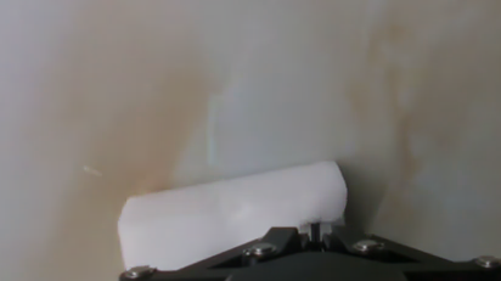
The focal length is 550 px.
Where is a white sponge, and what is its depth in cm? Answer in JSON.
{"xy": [181, 225], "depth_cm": 22.9}
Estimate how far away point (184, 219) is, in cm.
23.1
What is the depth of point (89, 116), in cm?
26.0
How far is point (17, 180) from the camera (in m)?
0.26
